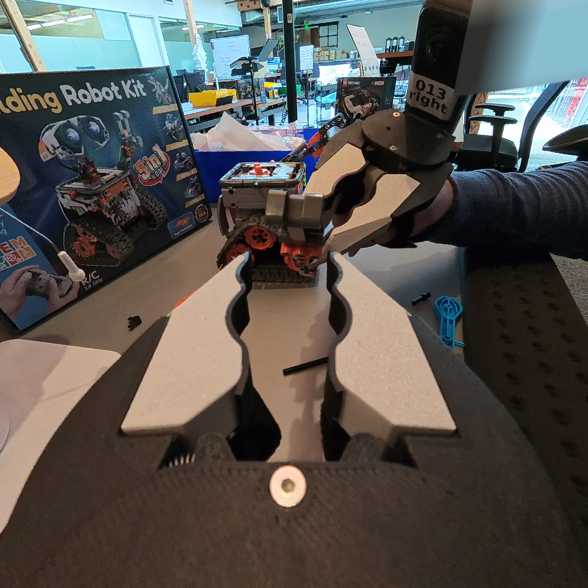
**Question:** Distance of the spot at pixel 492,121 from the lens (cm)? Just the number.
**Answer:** 163.8

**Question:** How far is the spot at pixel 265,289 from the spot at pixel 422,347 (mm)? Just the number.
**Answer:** 283

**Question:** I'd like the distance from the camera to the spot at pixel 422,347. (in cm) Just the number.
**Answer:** 8.2

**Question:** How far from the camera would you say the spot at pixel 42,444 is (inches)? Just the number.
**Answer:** 8.5

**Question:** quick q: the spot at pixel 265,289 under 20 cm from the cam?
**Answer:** Nope.

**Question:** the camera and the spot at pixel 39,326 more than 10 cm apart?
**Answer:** Yep.

